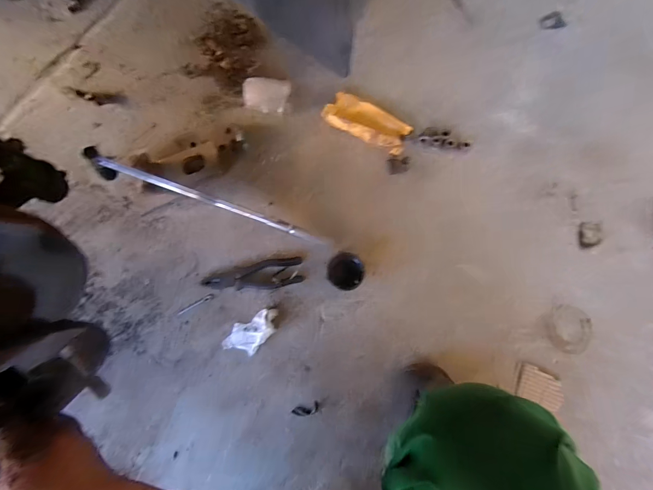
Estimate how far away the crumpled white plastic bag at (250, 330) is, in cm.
57.1
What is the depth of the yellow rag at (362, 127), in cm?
66.0
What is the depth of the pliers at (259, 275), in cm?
60.0
